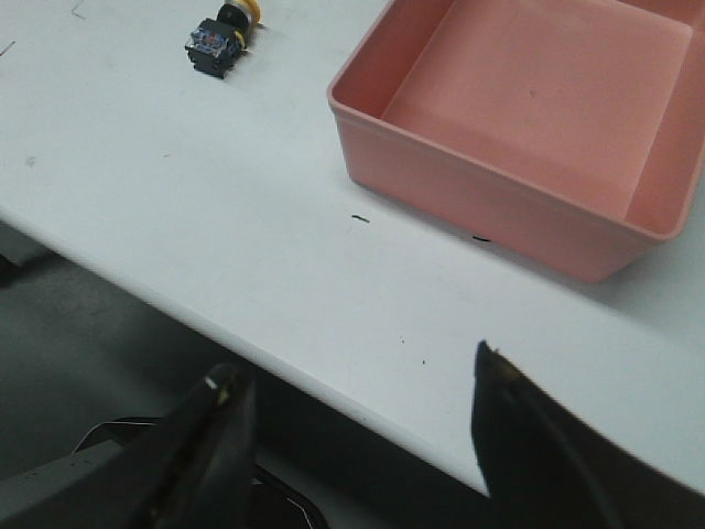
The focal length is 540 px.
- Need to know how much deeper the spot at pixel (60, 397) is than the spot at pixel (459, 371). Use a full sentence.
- Compared with the spot at pixel (459, 371), the spot at pixel (60, 397) is farther from the lens by 0.793 m.
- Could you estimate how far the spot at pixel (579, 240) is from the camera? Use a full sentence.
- Seen from the camera, the spot at pixel (579, 240) lies at a depth of 0.361 m.
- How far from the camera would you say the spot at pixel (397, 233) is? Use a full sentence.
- The spot at pixel (397, 233) has a depth from the camera of 0.434 m.
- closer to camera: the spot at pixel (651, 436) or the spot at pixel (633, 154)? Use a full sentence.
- Checking the spot at pixel (651, 436) against the spot at pixel (633, 154), the one with less depth is the spot at pixel (651, 436).
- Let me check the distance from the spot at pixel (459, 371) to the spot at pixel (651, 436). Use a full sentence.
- The actual distance between the spot at pixel (459, 371) and the spot at pixel (651, 436) is close to 0.131 m.
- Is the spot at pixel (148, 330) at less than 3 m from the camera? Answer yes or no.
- yes
